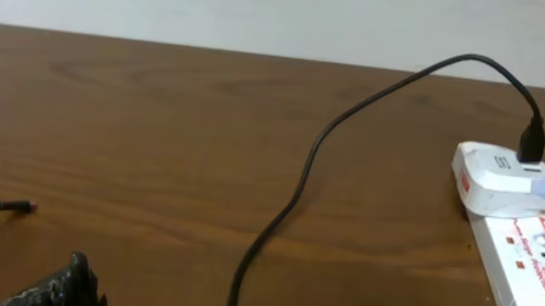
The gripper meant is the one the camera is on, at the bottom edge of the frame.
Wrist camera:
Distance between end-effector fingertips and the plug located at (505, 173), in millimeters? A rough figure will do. That's about 283 millimeters.
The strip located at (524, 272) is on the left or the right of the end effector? right
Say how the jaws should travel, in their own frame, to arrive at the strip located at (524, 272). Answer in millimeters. You'd move 133 millimeters to the right, 137 millimeters down and 167 millimeters forward.
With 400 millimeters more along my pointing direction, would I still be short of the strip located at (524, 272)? no
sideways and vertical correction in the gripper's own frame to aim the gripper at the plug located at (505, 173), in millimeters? The in-plane displacement from the gripper axis to the plug located at (505, 173) amounts to 136 millimeters to the right and 98 millimeters down.
